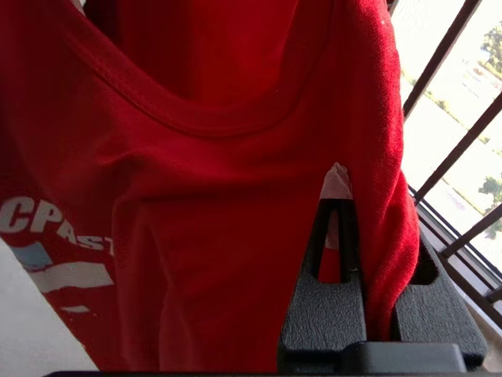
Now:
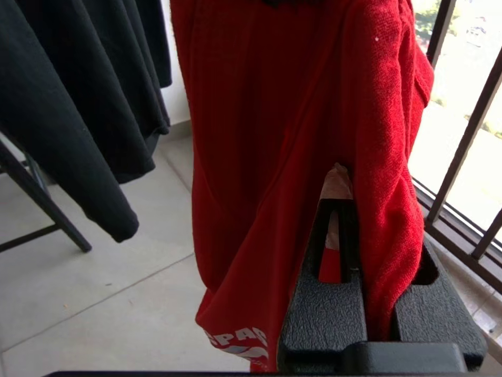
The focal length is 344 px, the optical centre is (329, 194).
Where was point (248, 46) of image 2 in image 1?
out of view
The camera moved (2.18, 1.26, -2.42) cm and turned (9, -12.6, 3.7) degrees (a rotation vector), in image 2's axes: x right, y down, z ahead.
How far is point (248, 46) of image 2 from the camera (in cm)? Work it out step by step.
Same point in image 1: out of view, so can't triangulate
Depth by eye ≈ 13.4 cm
